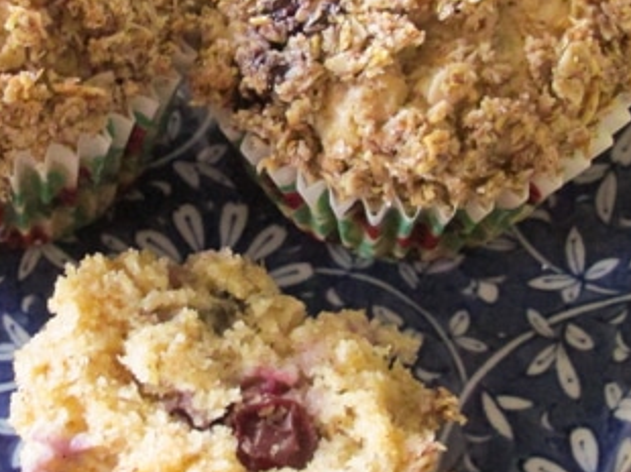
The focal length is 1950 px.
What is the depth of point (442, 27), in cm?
30.4
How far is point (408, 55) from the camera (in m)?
0.304
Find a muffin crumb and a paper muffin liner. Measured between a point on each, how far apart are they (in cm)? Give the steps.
Muffin crumb: at (222, 436), depth ≈ 29.5 cm
Paper muffin liner: at (408, 220), depth ≈ 31.6 cm
Offset in the image plane ≈ 4.5 cm
Depth offset = 31.6 − 29.5 = 2.1 cm
Straight-line distance = √(offset in the image plane² + depth offset²) = √(4.5² + 2.1²) = 5.0 cm
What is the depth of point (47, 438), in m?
0.299
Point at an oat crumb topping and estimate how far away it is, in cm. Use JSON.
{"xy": [428, 9], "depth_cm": 30.3}
